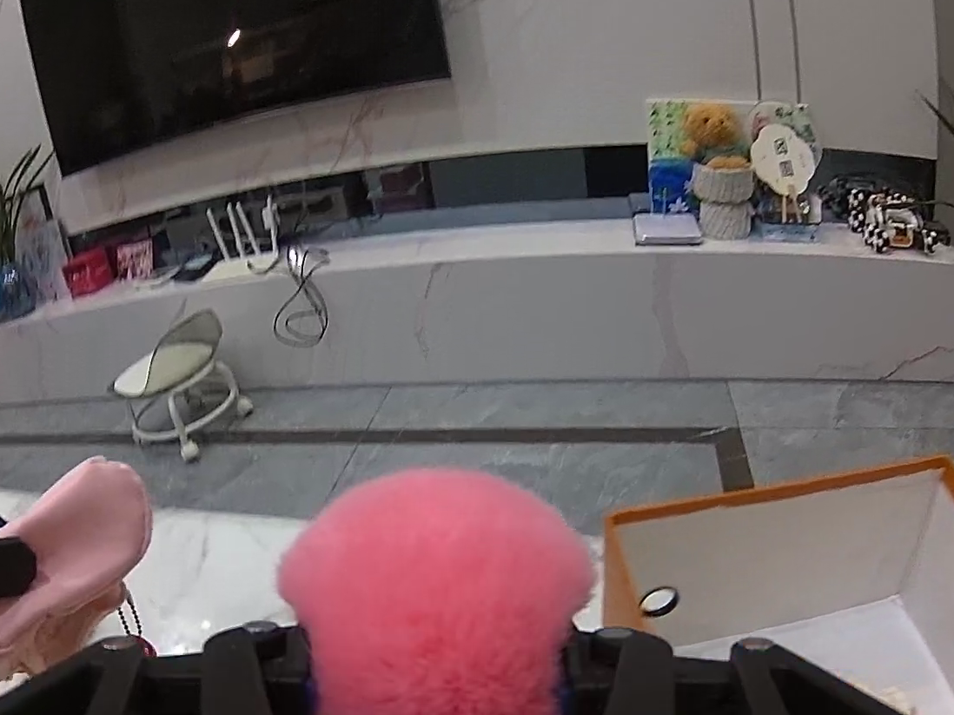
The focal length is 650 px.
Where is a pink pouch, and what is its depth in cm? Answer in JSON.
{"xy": [86, 531], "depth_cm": 19.2}
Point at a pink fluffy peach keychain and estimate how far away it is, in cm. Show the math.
Pixel: (433, 590)
Opposite edges: (298, 621), (571, 629)
Span in the image = sqrt((571 - 298)**2 + (629 - 621)**2) = 273 px
Physical span ~ 4.4 cm
Depth = focal length * physical span / span in the image = 650 * 4.4 / 273 = 10.5 cm
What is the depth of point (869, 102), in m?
1.139
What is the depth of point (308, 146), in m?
1.549
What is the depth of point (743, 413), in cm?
126.4
